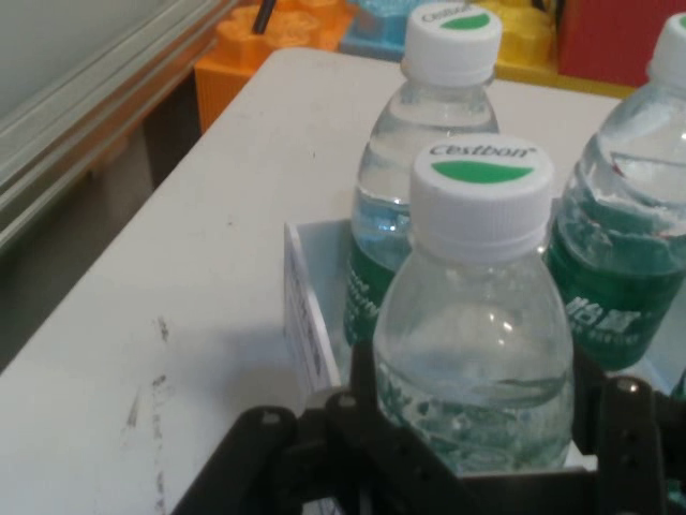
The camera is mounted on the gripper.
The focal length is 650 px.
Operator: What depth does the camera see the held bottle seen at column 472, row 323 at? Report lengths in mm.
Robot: 151 mm
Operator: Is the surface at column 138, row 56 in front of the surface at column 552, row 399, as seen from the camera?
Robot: no
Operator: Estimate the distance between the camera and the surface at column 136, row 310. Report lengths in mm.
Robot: 368 mm
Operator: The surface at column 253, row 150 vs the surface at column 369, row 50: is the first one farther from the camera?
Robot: no
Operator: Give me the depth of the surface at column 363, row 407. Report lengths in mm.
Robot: 130 mm
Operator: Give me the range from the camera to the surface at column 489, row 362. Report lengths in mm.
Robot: 151 mm
